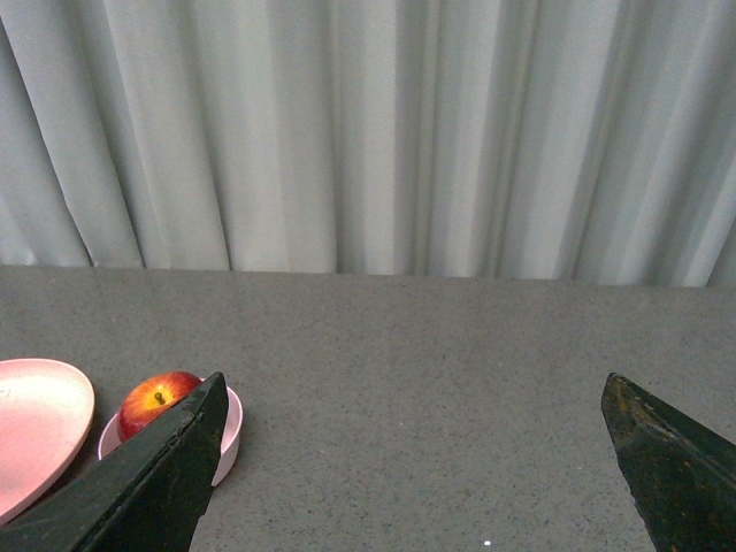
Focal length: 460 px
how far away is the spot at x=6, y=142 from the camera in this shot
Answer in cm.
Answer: Approx. 63.6cm.
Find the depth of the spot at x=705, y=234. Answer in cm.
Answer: Approx. 66.5cm.
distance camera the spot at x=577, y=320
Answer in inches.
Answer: Approx. 24.2in.
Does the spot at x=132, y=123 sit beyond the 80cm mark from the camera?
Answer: No.
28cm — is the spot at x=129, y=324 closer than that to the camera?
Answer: No.
